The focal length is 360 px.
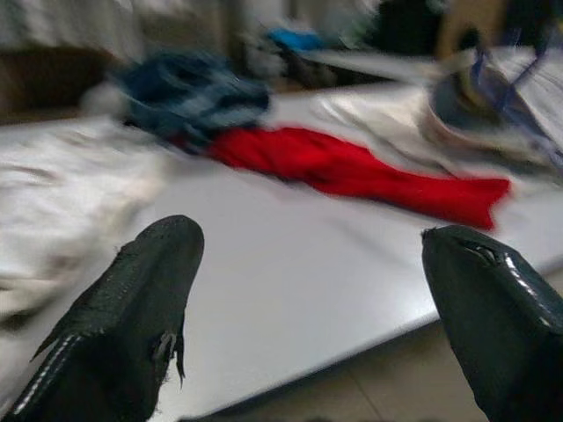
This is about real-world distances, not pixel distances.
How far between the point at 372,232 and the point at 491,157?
24.1cm

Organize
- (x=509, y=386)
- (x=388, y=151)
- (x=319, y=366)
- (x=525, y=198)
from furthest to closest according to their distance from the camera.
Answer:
(x=388, y=151)
(x=525, y=198)
(x=319, y=366)
(x=509, y=386)

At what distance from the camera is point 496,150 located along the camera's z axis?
0.469m

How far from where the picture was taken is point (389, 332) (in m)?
0.272

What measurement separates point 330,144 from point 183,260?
0.414m

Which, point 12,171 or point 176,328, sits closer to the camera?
point 176,328

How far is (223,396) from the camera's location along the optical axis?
0.225m

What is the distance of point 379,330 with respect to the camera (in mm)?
273

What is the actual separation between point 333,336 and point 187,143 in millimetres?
368

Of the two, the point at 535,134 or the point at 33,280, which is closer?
the point at 33,280

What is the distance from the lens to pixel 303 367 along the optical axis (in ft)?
0.806

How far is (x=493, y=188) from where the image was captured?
1.297 ft

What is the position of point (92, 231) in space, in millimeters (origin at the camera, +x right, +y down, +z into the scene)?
(-180, 16, 336)

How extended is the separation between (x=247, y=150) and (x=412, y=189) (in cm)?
22.5

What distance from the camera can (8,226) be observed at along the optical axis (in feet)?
0.948

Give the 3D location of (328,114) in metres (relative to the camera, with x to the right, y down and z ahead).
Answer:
(0.099, -0.208, 0.730)

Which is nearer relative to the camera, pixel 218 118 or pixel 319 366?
pixel 319 366

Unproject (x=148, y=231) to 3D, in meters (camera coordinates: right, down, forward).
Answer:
(-0.032, 0.004, 0.085)

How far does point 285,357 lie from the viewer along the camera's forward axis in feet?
0.823

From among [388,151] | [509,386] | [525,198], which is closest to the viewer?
[509,386]

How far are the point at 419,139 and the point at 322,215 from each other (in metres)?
0.254

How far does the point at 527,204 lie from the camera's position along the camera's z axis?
0.439 meters
